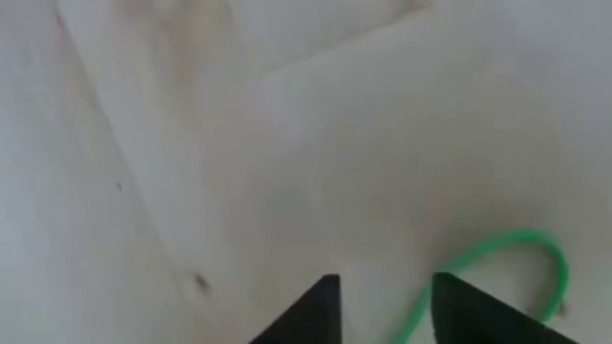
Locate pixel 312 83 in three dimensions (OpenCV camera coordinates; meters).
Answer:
(0.002, -0.022, 0.118)

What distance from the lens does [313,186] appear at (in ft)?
0.40

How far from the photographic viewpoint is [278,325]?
76mm

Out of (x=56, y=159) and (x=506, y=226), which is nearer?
(x=506, y=226)

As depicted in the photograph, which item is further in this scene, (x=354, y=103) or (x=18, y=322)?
(x=18, y=322)

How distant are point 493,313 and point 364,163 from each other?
52 millimetres

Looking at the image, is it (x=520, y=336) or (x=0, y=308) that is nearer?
(x=520, y=336)

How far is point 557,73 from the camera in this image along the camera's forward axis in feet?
0.34

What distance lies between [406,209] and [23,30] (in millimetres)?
117

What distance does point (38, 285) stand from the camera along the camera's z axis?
150 mm

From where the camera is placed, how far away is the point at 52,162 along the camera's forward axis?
14.1 cm

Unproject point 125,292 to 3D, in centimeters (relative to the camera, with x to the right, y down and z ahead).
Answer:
(-5.6, 3.8, 14.2)

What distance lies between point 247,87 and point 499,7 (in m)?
0.06

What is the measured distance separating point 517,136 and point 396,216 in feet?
0.12

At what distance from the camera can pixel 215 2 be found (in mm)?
121

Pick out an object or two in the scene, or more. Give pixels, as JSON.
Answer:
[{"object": "green rubber band", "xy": [517, 239]}]

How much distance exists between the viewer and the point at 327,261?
4.88 inches

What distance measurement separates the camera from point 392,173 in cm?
11.6
